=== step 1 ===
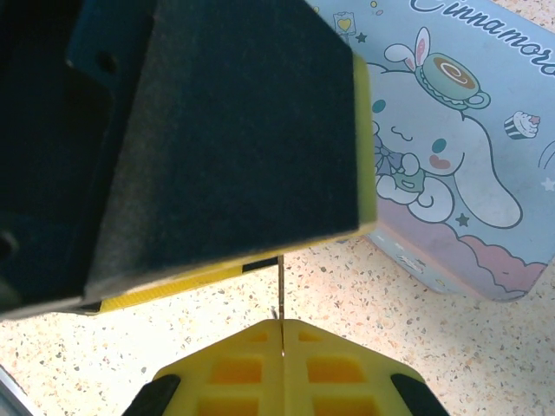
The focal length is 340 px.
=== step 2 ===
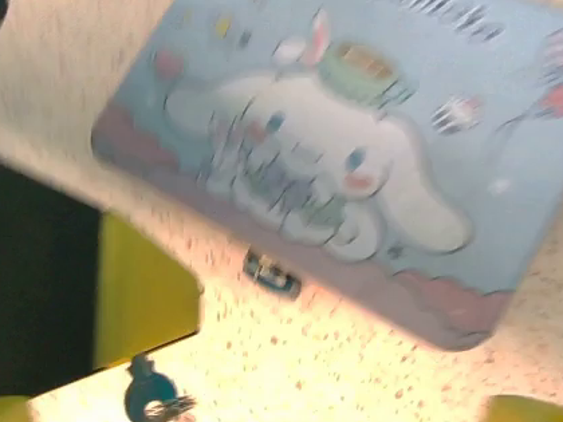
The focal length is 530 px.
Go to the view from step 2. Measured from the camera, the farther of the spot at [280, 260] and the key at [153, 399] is the spot at [280, 260].
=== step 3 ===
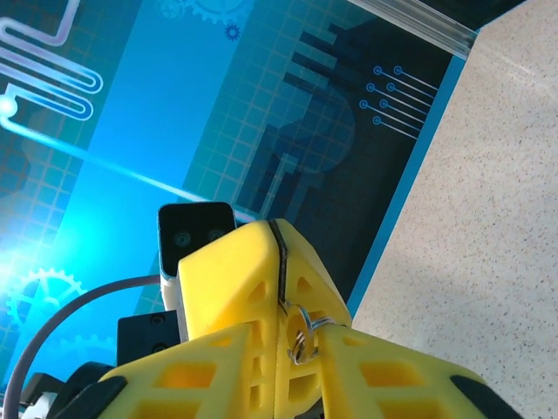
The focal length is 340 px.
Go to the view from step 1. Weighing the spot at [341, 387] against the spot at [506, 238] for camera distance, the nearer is the spot at [341, 387].
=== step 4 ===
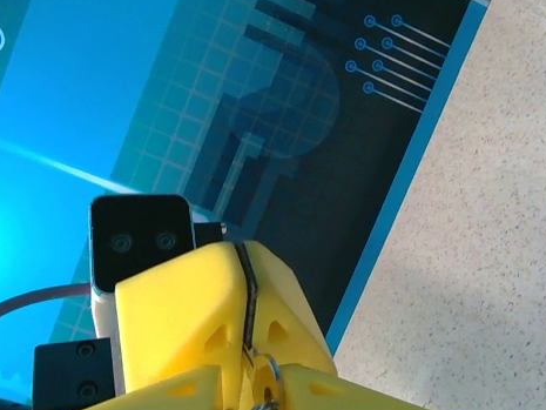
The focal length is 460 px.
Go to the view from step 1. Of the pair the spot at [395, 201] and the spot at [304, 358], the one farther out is the spot at [395, 201].
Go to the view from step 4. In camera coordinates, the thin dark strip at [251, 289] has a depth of 9.5 cm.
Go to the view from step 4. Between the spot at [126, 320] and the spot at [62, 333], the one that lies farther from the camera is the spot at [62, 333].
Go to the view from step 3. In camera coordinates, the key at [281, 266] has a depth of 9.4 cm.
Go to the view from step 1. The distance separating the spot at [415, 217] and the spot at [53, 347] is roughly 25.2 cm.
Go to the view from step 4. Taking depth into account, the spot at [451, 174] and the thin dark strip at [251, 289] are 54.1 cm apart.
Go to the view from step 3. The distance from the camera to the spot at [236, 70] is 67.0 cm.
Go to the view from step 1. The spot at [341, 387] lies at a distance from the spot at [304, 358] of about 1.2 cm.
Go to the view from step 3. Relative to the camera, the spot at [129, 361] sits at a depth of 13.9 cm.
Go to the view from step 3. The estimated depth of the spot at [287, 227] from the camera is 10.2 cm.
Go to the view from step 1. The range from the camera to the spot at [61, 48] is 4.3 cm.
